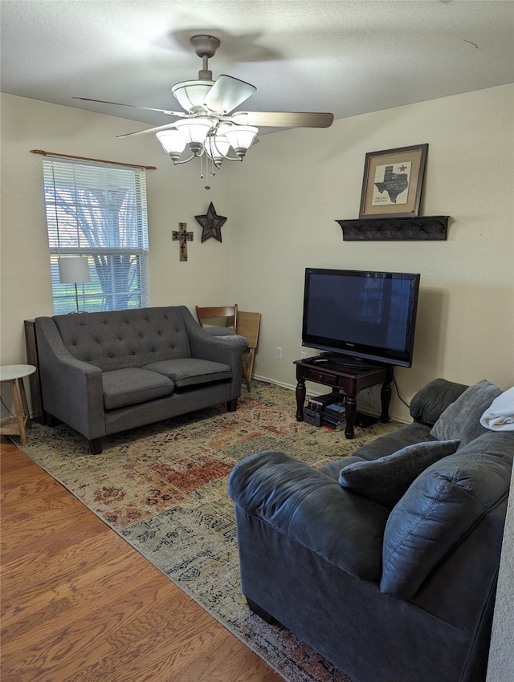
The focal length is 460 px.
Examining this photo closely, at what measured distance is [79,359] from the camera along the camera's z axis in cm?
374

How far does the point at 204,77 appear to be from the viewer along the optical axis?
2.59 m

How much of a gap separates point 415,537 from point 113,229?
3.86 m

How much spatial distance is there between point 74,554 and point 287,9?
281 centimetres

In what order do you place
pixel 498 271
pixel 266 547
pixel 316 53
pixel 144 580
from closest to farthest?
pixel 266 547 → pixel 144 580 → pixel 316 53 → pixel 498 271

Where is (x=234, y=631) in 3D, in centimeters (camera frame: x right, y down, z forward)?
(-9, 114, 181)

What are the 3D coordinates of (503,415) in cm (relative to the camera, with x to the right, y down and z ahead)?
(104, 31, 194)

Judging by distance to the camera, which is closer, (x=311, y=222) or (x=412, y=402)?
(x=412, y=402)

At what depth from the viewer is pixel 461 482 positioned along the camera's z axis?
1.20m

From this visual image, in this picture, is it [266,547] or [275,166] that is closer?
[266,547]

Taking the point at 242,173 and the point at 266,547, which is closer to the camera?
the point at 266,547

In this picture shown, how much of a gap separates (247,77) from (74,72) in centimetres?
113

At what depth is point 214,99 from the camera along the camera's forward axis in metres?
2.29

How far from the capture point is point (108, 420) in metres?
3.30

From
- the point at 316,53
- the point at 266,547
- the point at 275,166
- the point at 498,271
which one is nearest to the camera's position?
the point at 266,547

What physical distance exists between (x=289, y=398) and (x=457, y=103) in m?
2.83

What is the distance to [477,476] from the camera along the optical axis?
1.22 m

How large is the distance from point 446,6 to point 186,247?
3232 mm

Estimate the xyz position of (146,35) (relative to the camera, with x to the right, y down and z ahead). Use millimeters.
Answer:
(-588, -1628, 2455)

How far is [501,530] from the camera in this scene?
1153 mm

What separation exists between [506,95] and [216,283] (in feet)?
10.4

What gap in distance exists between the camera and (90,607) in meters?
1.93

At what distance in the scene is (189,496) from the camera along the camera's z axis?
2764 mm
